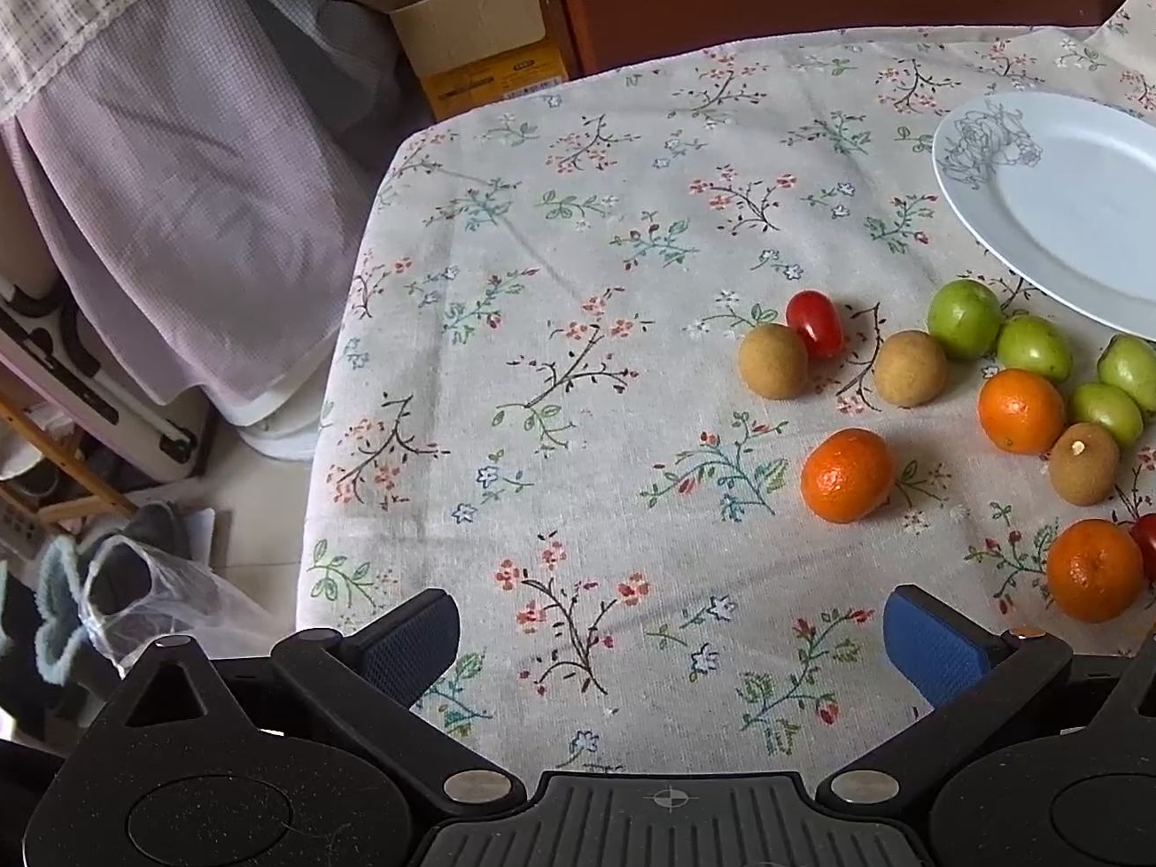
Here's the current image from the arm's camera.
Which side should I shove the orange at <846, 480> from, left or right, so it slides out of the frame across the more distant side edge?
right
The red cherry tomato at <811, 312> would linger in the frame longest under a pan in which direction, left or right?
right
